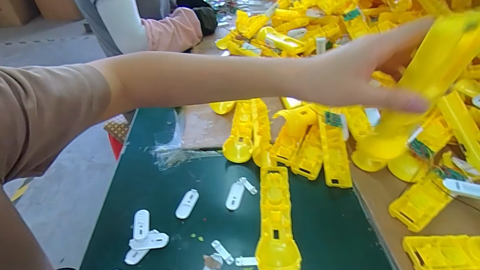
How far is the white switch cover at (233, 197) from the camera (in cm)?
39.8
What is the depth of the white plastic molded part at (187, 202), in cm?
39.3
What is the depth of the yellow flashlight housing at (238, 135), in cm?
49.2
